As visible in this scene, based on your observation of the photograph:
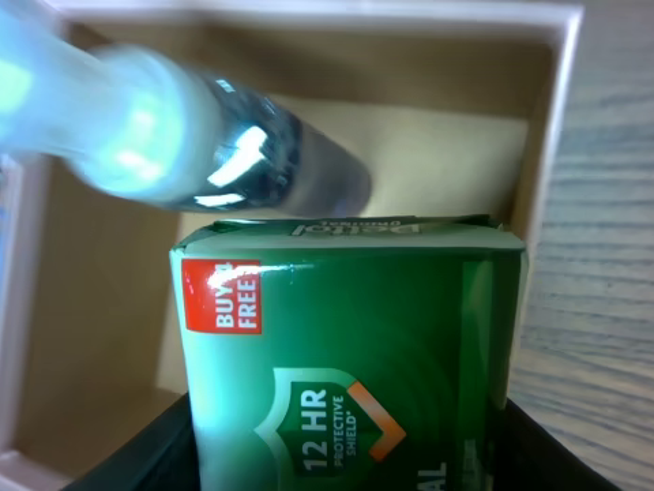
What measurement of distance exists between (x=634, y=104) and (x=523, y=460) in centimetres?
19.1

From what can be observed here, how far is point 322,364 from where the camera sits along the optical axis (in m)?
0.07

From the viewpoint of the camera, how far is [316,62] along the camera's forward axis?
17.4cm

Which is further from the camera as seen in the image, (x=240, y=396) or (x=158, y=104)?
(x=158, y=104)

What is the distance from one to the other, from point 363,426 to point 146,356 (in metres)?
0.23

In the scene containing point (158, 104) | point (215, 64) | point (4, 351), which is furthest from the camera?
point (215, 64)

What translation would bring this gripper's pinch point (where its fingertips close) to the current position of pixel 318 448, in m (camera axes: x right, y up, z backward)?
(-0.004, 0.003, 0.027)

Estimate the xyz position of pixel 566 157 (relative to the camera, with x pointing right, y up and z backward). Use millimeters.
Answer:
(110, 40, -198)

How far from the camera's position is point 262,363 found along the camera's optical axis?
6.6cm

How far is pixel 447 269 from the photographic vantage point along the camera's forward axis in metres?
0.06

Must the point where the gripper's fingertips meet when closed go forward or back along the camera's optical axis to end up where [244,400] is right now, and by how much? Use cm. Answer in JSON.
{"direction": "back", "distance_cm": 2.7}

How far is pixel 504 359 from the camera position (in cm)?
6.4

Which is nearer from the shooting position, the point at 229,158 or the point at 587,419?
the point at 229,158

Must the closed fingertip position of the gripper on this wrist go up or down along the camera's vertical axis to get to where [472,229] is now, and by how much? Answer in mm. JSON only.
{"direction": "up", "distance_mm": 37}

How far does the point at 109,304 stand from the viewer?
225mm

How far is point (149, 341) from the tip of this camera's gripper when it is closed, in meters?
0.20

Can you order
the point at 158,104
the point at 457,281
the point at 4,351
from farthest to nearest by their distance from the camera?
the point at 4,351, the point at 158,104, the point at 457,281

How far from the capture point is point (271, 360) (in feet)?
0.22

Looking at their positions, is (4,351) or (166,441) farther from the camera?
(4,351)

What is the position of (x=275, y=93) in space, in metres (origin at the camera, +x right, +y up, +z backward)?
(-0.027, 0.081, -0.237)

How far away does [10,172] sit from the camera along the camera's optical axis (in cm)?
17.0

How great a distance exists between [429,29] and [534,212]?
0.06 m

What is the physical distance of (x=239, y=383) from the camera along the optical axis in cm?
6.7

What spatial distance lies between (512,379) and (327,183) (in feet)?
0.42

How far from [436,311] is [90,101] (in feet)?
0.30

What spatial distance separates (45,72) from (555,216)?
19.7 centimetres

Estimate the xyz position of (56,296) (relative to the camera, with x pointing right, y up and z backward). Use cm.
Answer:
(-11.7, -2.2, -19.4)
